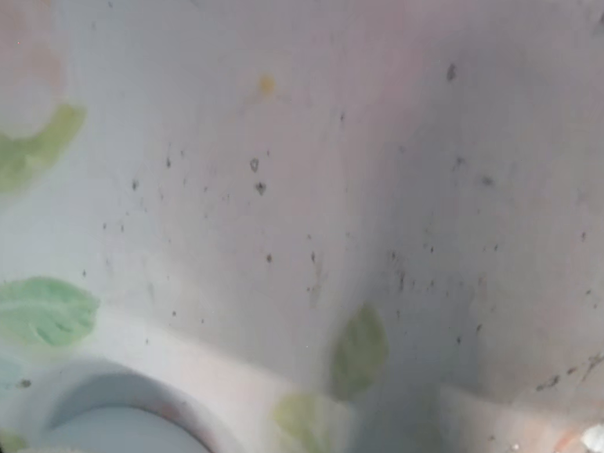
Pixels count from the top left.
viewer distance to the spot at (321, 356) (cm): 12.4
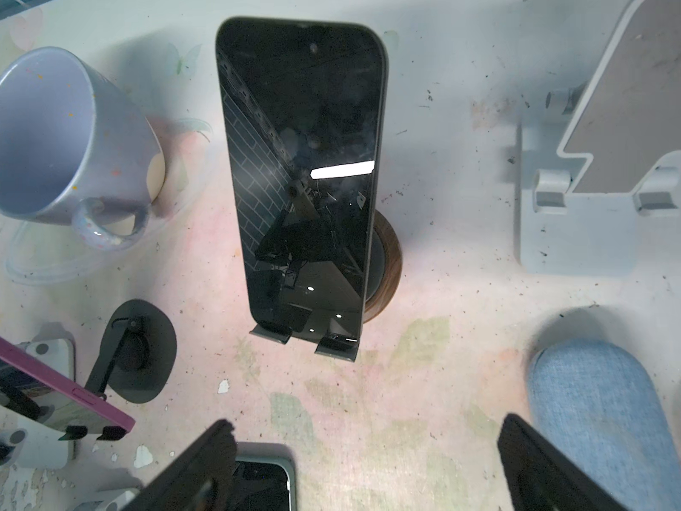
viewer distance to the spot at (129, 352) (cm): 27.0
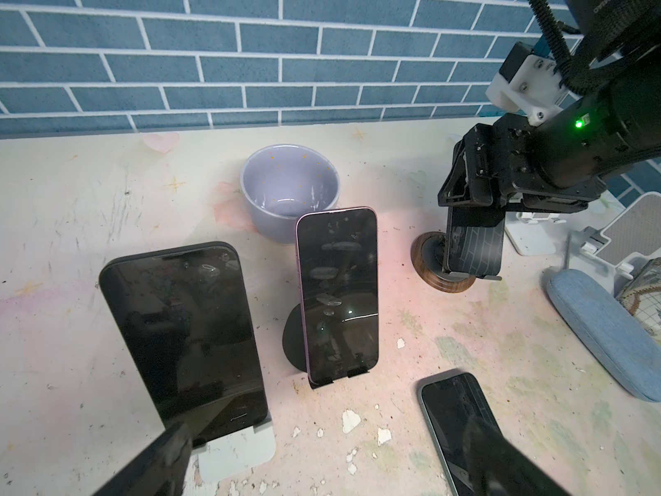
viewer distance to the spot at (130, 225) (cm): 35.8
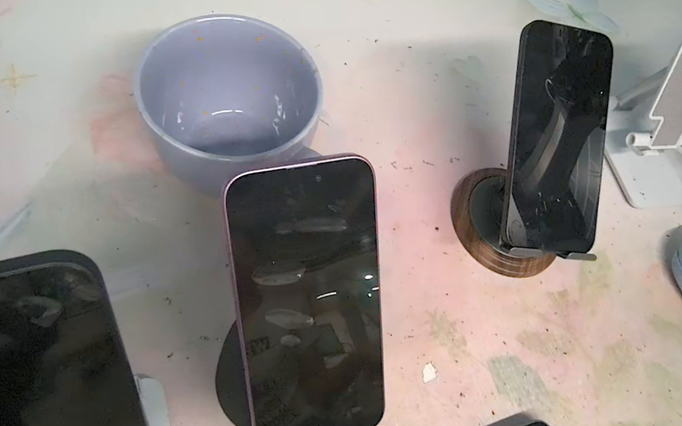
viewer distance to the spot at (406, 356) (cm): 33.5
